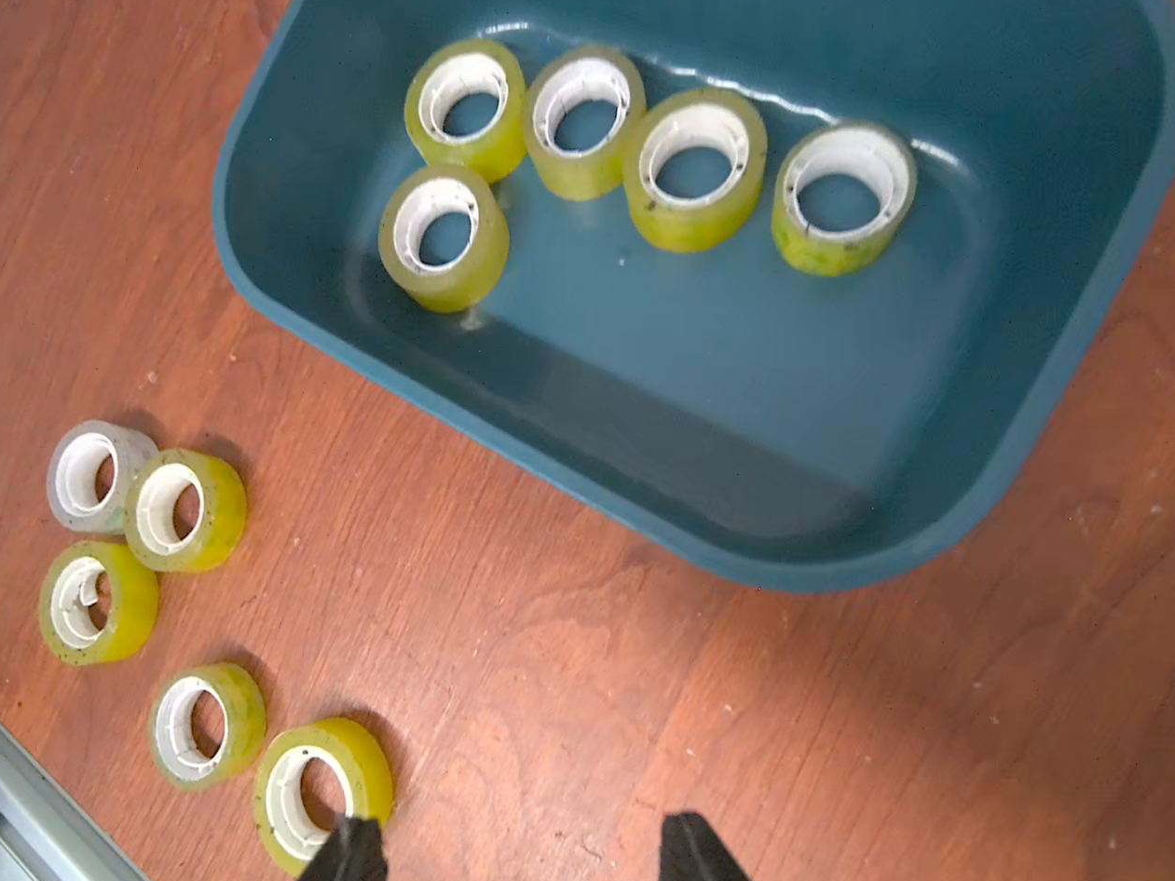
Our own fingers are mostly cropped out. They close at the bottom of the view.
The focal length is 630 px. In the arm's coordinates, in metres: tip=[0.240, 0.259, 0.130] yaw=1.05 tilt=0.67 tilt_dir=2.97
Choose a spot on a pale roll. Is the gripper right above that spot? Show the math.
Pale roll: pixel (98, 476)
Spot straight below the gripper: (632, 725)
Gap right in the image ≈ -0.245 m
Gap up in the image ≈ 0.092 m
Image right, in the arm's axes = (cos(yaw), sin(yaw)) = (cos(1.05), sin(1.05)) = (0.498, 0.867)
Image up, in the arm's axes = (-sin(yaw), cos(yaw)) = (-0.867, 0.498)
Move = gap right * image right + gap up * image up = -0.245 * (0.498, 0.867) + 0.092 * (-0.867, 0.498) = (-0.202, -0.167) m
New position = tip + move = (0.240, 0.259) + (-0.202, -0.167) = (0.038, 0.092) m
Length of the move = sqrt((-0.202)^2 + (-0.167)^2) = 0.262 m
Lined up (within 0.02 m)? 0.262 >= 0.02, so no
